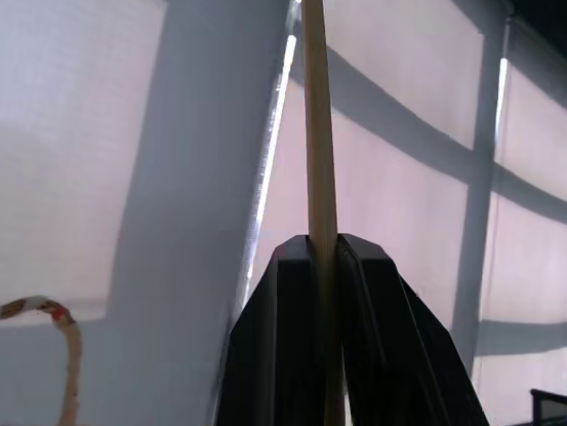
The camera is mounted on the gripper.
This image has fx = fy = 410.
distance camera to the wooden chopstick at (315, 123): 9.8 cm
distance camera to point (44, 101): 70.0 cm
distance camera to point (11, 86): 66.9 cm
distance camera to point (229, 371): 6.4 cm
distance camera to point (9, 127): 66.1 cm
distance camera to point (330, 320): 8.4 cm
